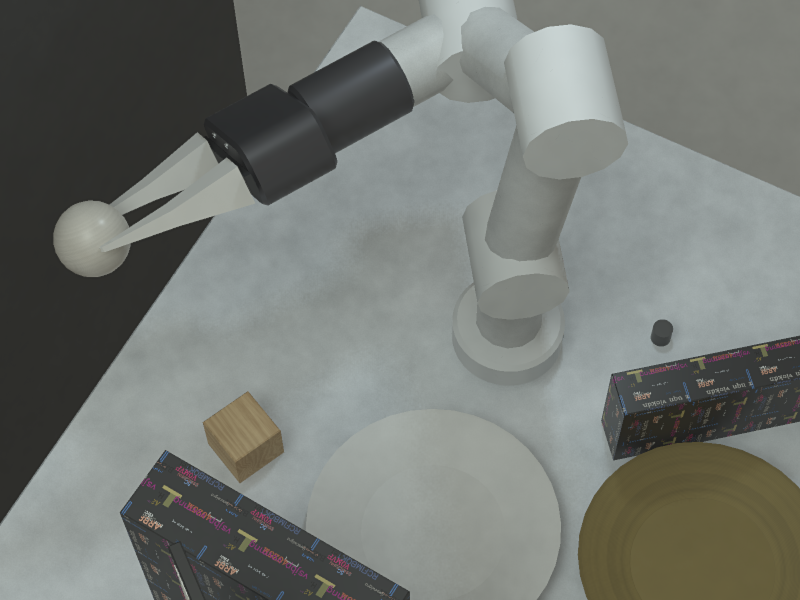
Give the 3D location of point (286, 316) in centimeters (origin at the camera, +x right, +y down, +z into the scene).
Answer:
(-10.0, 1.5, 155.9)

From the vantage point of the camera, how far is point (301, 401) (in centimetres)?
152.0

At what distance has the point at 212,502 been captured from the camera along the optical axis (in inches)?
46.11

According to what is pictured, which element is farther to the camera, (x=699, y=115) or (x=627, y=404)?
(x=699, y=115)

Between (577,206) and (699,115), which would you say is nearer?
(577,206)

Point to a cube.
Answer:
(243,437)

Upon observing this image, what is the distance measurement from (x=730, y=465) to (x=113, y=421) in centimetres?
52.3

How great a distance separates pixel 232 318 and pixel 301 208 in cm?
12.7

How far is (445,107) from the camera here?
1.66 meters

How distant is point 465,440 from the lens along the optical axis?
1487 mm

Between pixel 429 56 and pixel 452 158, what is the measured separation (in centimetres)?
30.6

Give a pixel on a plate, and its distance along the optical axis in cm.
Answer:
(441, 507), 146.8 cm

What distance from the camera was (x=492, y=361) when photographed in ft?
4.91

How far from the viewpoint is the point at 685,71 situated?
2.55 m

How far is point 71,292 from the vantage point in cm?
180.3

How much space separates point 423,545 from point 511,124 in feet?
1.40

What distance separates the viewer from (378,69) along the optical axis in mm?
1327

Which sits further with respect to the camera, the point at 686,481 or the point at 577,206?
the point at 577,206

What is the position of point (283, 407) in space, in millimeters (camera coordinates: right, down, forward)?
(-100, 92, 1517)
